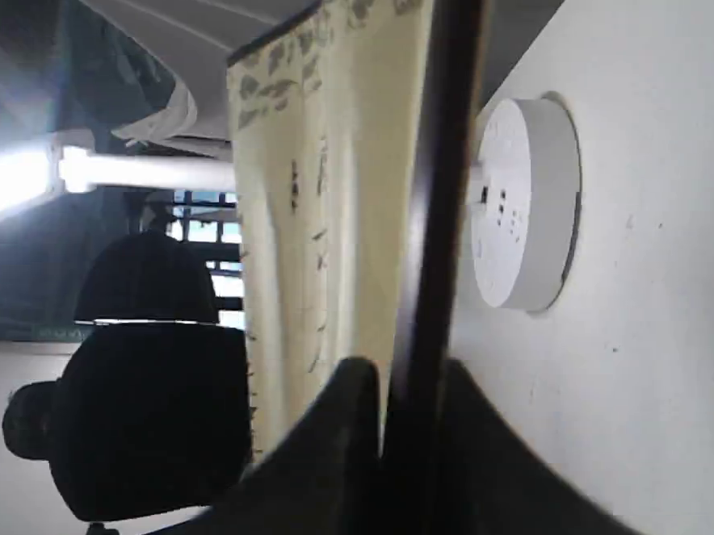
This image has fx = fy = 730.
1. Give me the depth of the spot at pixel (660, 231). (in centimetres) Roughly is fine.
33
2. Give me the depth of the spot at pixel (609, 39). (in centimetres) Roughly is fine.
40
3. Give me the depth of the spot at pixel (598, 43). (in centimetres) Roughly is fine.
41
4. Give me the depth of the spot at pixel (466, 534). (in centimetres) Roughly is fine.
7
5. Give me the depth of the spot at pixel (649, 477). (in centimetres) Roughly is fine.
34
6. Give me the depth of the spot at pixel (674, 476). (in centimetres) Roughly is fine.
31
